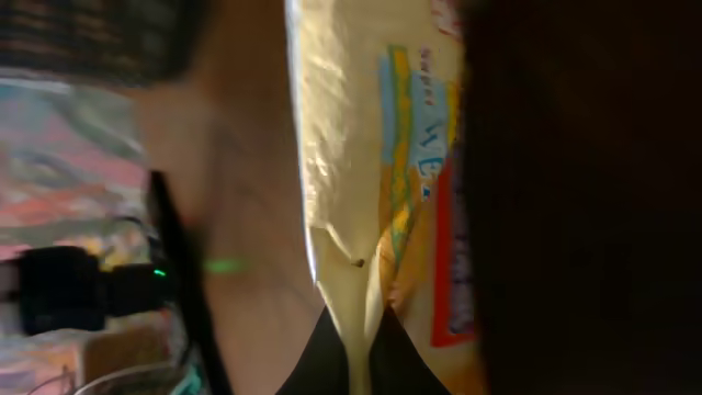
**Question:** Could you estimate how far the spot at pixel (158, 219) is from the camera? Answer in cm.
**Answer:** Roughly 51 centimetres.

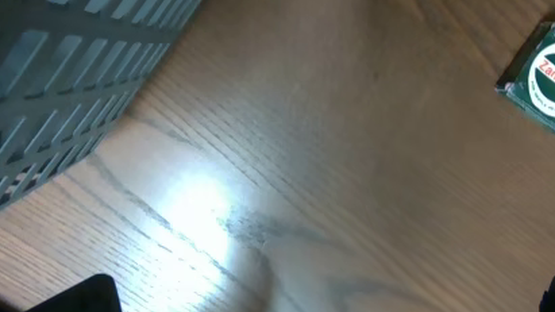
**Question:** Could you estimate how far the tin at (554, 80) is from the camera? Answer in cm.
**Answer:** Roughly 30 centimetres.

